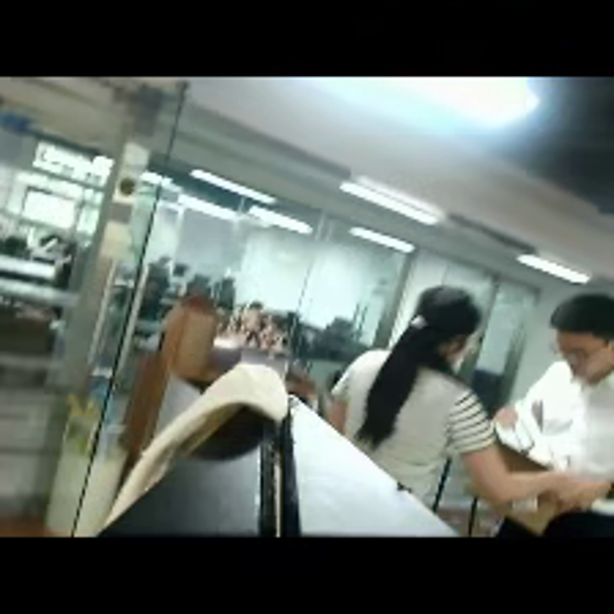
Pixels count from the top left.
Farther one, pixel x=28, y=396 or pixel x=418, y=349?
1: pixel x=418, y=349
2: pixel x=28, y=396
2

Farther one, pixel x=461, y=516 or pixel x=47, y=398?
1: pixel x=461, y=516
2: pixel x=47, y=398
1

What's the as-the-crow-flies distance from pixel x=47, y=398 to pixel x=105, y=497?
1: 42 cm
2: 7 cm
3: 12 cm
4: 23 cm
1

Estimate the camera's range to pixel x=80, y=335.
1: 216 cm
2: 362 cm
1

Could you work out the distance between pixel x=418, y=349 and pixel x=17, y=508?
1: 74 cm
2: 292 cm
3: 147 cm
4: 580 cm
3

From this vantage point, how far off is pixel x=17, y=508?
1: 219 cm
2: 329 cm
1

